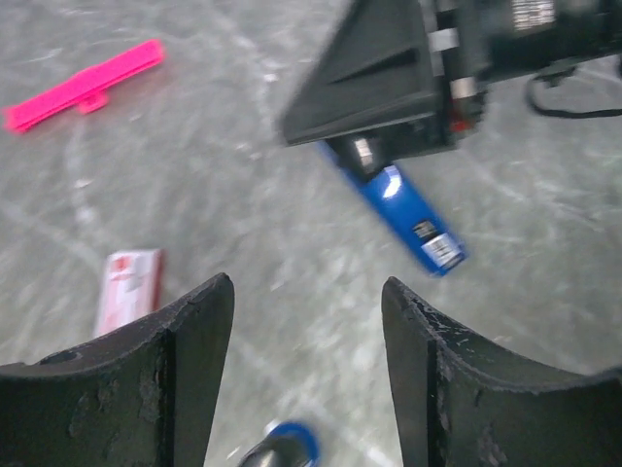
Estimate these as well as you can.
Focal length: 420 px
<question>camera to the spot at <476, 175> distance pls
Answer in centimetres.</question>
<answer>About 33.2 cm</answer>
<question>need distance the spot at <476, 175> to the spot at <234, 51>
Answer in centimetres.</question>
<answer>About 26.1 cm</answer>
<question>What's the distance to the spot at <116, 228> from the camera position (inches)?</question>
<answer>About 14.0 in</answer>
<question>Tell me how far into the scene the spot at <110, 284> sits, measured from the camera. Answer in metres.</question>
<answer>About 0.325 m</answer>
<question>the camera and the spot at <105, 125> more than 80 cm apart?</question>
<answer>No</answer>
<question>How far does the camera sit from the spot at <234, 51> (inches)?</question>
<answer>About 16.4 in</answer>
